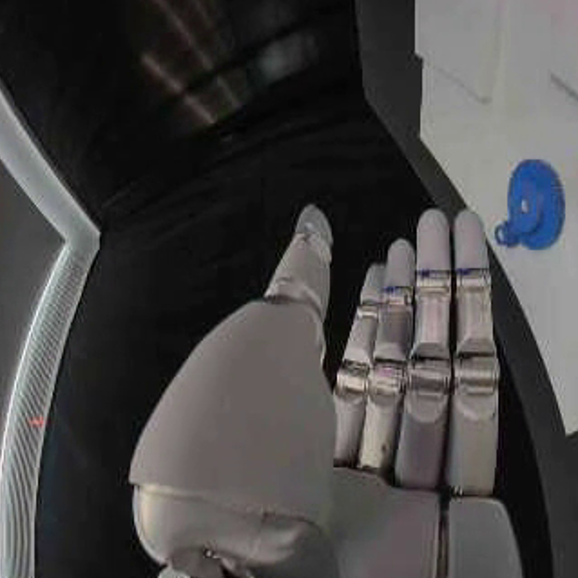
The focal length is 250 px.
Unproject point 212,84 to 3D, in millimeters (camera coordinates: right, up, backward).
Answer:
(-352, 749, -972)

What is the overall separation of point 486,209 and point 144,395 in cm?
106.8

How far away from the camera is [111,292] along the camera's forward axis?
3.843 ft

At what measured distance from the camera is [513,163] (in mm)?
137

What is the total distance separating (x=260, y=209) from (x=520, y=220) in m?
0.918

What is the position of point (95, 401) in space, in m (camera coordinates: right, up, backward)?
(-0.940, -0.396, -0.927)

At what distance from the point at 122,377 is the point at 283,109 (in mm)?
1224

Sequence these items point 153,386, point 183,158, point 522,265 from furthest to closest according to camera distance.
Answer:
point 183,158 > point 153,386 > point 522,265

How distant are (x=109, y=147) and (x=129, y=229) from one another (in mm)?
408

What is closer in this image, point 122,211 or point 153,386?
point 153,386

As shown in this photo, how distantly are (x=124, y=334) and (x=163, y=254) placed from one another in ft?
1.162

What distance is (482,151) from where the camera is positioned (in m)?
0.171

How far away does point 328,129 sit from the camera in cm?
104.3

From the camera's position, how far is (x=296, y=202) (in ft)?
3.042

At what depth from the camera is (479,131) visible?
0.549ft

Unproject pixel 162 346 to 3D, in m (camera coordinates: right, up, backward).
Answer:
(-0.503, -0.172, -0.895)

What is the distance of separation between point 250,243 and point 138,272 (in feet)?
2.146

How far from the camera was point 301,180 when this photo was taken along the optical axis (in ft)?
3.166

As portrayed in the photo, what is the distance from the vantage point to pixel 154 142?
1148 mm

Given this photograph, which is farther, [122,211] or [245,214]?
[122,211]

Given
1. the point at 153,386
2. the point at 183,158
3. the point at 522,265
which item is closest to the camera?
the point at 522,265

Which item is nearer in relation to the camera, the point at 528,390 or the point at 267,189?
the point at 528,390

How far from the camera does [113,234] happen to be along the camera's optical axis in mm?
1403
